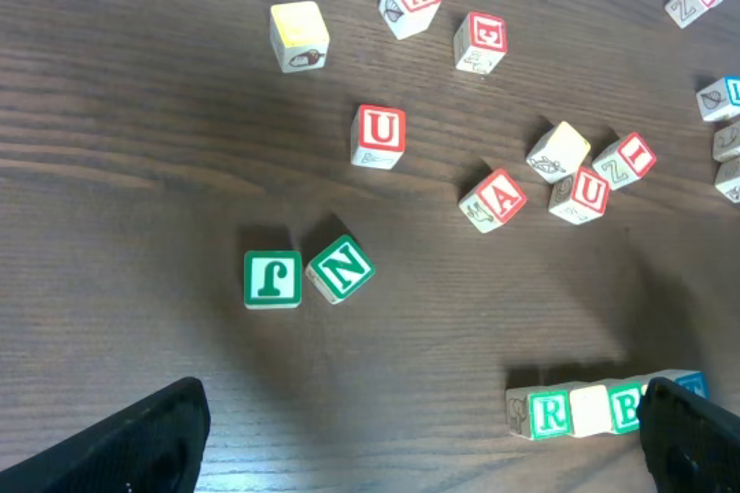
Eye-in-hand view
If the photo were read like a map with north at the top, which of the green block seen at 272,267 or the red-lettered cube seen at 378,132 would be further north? The red-lettered cube
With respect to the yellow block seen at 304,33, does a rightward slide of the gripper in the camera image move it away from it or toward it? Away from it
